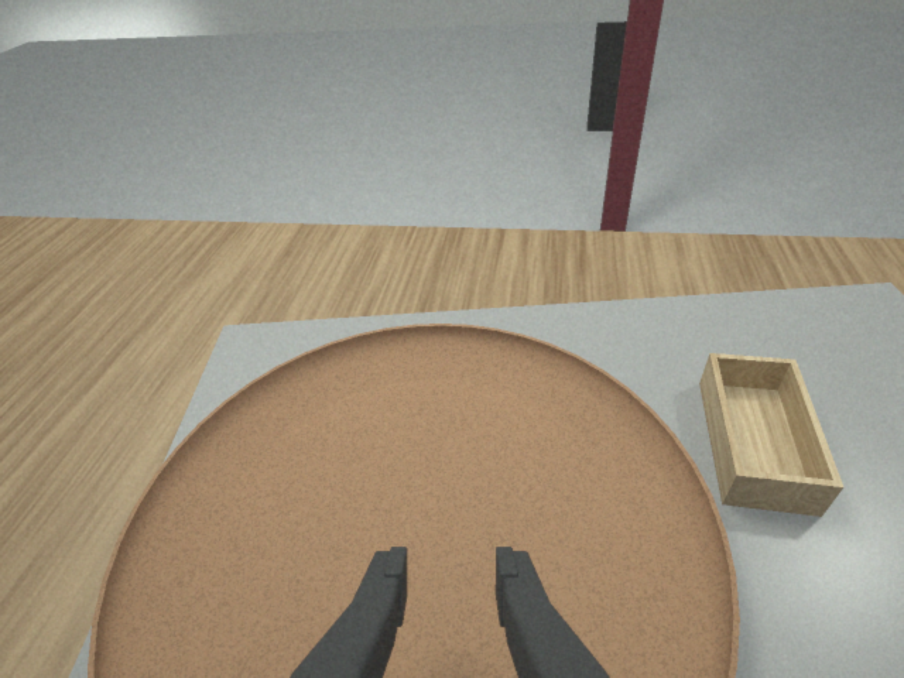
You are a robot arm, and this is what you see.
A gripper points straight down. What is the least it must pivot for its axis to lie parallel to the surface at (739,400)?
roughly 90 deg
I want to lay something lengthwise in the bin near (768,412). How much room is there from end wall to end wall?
roughly 6.0 cm
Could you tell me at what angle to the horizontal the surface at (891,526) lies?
roughly 0 deg
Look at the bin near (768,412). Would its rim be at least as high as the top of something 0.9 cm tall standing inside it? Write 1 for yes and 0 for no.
1
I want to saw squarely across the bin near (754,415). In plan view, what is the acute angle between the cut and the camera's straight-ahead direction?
roughly 79 deg
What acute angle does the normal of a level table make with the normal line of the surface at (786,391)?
roughly 89 deg
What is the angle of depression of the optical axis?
roughly 42 deg
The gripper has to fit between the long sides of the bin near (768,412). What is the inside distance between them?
roughly 3.1 cm
